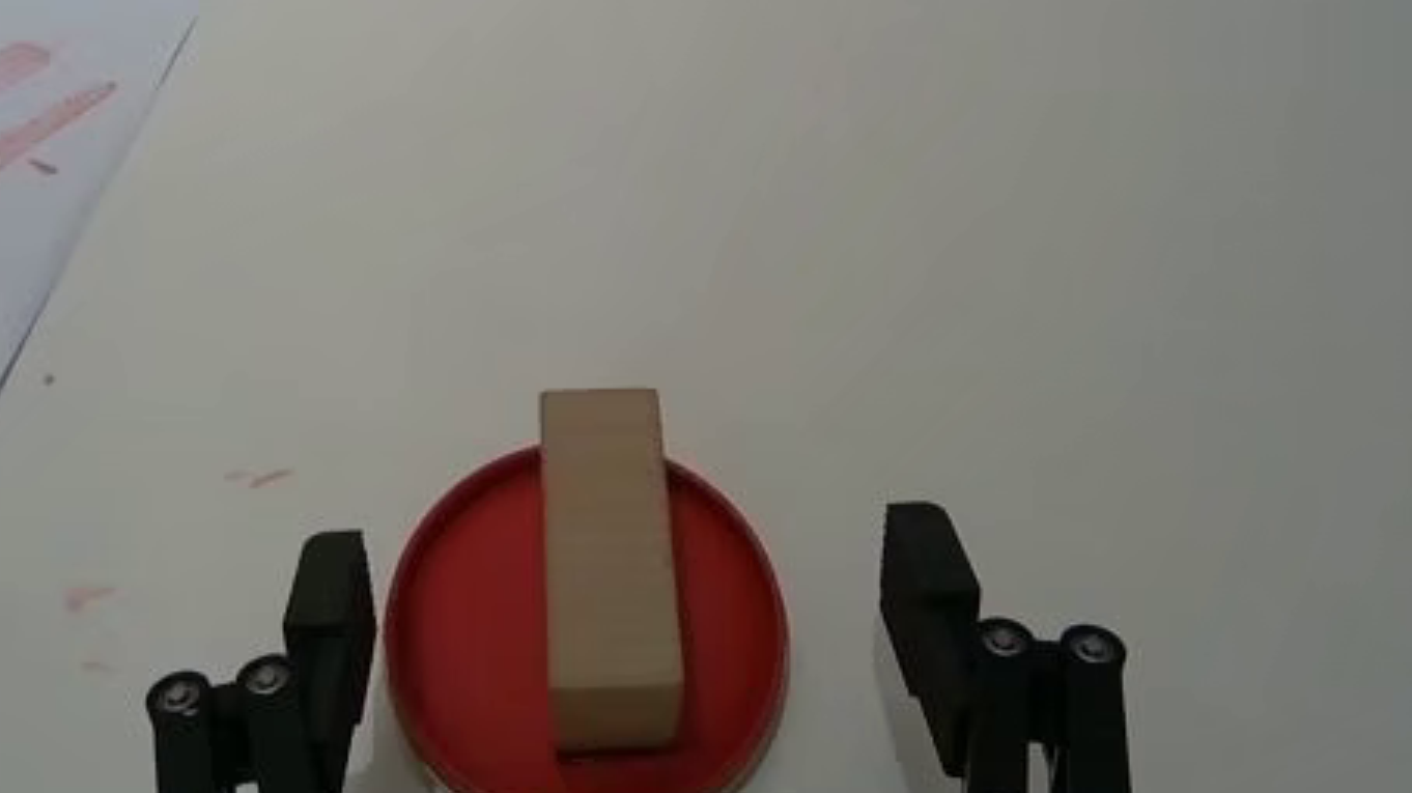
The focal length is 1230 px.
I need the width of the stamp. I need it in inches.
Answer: 0.7
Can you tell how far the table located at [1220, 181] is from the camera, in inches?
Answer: 10.3
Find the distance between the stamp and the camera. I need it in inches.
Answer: 6.9
